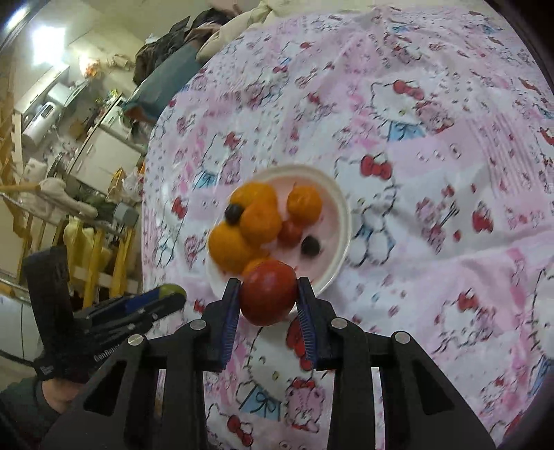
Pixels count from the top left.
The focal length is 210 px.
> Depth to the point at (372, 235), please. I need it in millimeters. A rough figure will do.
196 millimeters.
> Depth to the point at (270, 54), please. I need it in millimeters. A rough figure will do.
396 millimeters.
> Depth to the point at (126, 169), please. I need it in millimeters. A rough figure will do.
2078 millimeters.
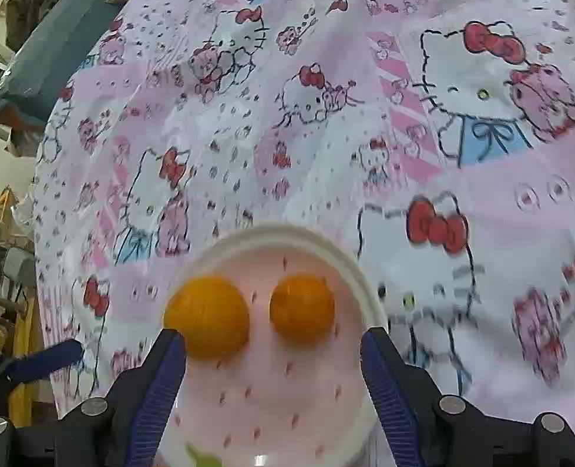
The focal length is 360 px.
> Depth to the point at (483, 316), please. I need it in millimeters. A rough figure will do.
169 millimeters.
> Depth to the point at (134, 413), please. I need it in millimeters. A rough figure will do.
72 millimeters.
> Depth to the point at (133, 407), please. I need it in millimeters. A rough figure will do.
73 millimeters.
